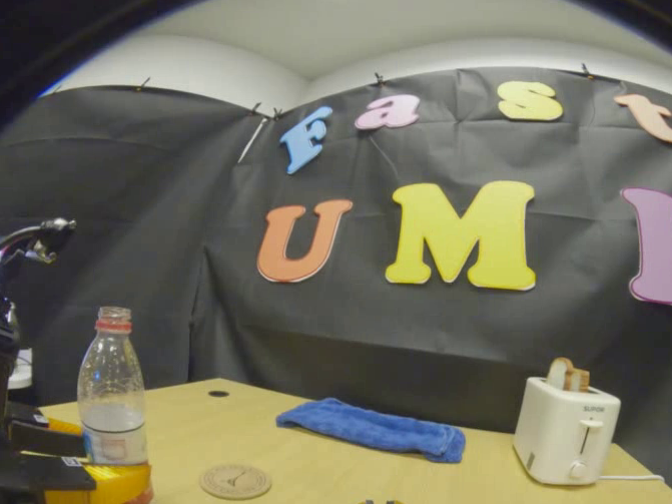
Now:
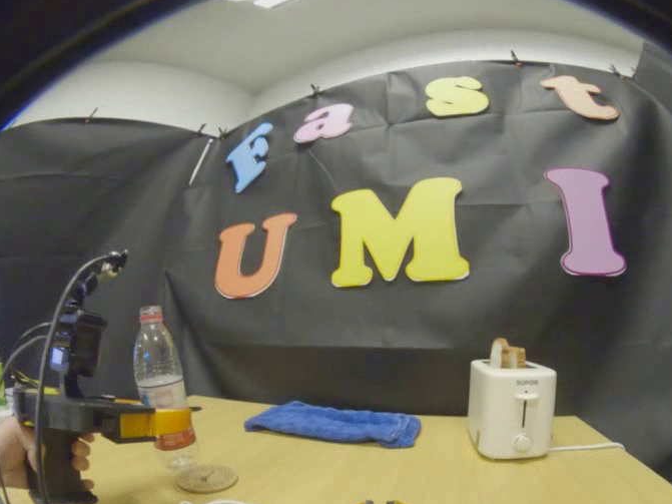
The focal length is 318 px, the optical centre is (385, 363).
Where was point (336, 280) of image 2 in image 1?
[390, 274]
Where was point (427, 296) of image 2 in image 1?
[486, 303]
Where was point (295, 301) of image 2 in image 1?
[344, 292]
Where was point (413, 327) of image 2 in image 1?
[469, 334]
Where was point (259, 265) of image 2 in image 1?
[307, 250]
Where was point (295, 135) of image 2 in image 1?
[357, 121]
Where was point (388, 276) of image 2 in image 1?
[447, 277]
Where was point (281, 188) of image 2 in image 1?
[338, 174]
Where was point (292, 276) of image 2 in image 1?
[343, 265]
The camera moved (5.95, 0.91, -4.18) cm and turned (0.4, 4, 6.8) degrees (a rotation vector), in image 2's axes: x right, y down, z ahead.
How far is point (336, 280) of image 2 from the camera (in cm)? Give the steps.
In image 1: (390, 274)
Lens distortion: too large to triangulate
Depth ≈ 77.4 cm
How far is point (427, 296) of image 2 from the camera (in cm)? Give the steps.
In image 1: (486, 303)
Lens distortion: too large to triangulate
Depth ≈ 68.5 cm
